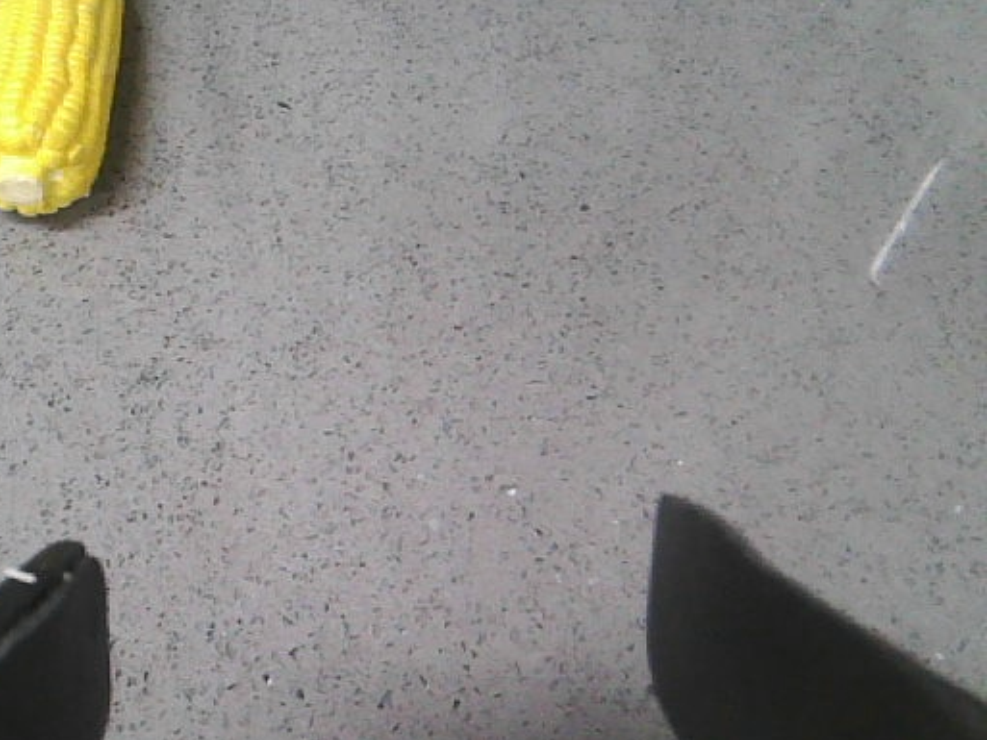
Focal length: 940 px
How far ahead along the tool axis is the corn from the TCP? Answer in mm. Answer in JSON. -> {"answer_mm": 221}
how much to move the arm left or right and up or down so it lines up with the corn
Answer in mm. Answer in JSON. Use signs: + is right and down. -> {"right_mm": -114, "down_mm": -31}
